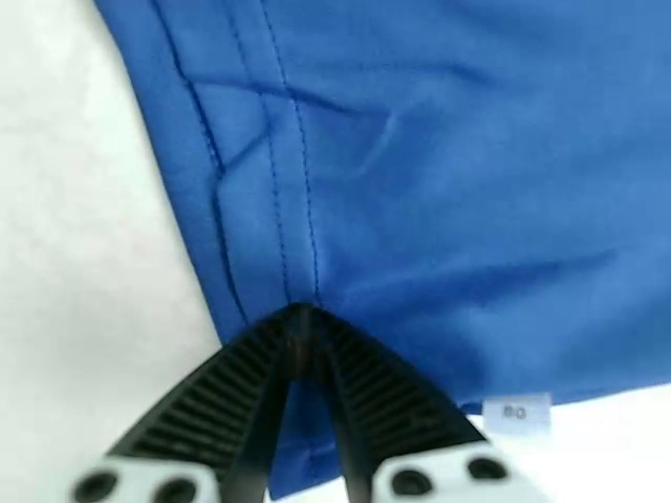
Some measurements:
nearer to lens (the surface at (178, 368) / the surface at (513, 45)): The surface at (513, 45).
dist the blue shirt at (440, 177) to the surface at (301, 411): 73 mm.
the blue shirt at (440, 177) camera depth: 119 mm.
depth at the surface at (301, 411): 131 mm.
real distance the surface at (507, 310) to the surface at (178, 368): 92 mm.
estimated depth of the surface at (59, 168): 120 mm.
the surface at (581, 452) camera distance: 131 mm.
